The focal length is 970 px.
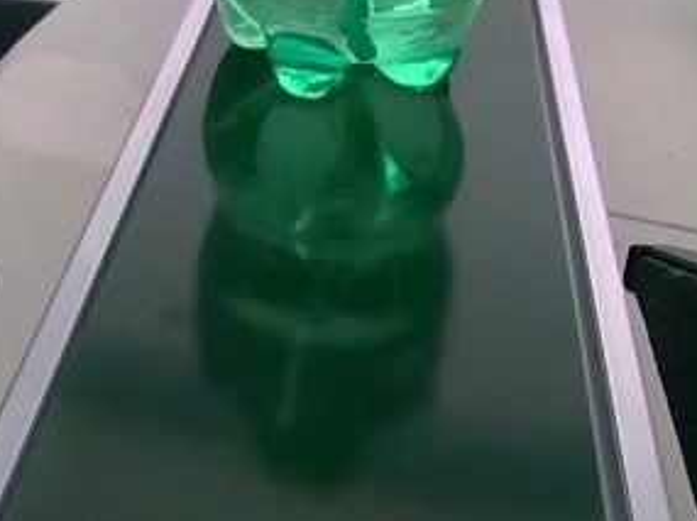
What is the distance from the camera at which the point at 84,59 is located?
1.181 feet

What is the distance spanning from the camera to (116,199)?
0.631ft

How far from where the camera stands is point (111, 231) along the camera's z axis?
178mm

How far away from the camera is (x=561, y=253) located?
0.582 ft

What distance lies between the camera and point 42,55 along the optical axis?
366 millimetres

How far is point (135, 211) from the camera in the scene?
18.5cm

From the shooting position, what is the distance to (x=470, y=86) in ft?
0.755
